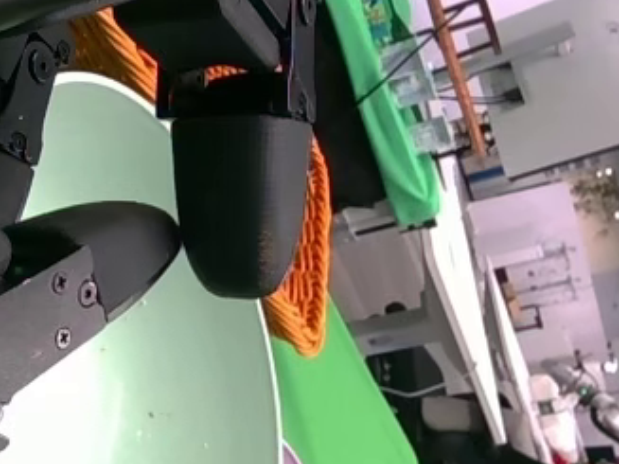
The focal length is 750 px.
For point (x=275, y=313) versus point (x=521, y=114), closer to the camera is point (x=275, y=313).
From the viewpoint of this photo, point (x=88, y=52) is 33 cm away.
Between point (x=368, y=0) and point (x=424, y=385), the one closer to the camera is point (x=368, y=0).
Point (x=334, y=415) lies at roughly 72 cm from the camera.
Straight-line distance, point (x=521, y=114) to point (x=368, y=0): 57 cm.
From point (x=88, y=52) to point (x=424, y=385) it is 183 cm.
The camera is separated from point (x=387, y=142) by 110 cm.
